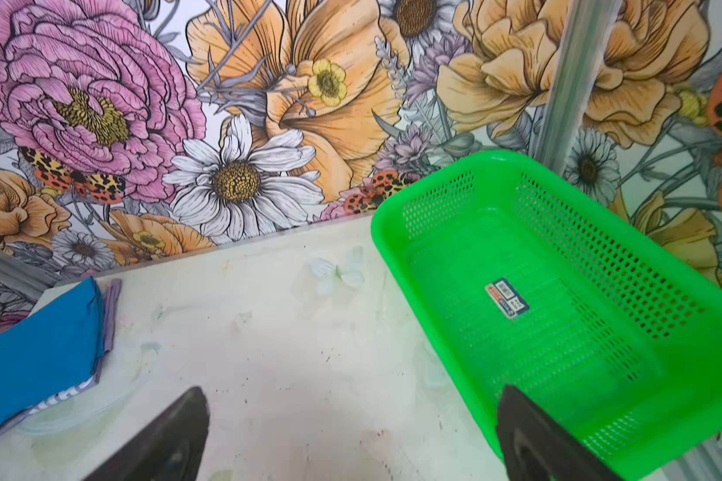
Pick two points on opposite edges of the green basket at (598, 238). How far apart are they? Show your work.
Physical size ≈ 26.7 cm
Opposite edges: (450, 376), (666, 250)
Size in the image = √((666 - 450)² + (376 - 250)²) = 250 px
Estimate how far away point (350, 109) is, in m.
0.469
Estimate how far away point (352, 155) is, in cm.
53.2
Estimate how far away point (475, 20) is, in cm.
38.7
